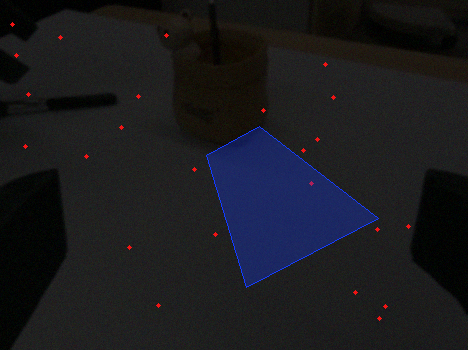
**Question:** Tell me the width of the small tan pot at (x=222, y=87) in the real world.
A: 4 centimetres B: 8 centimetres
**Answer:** B

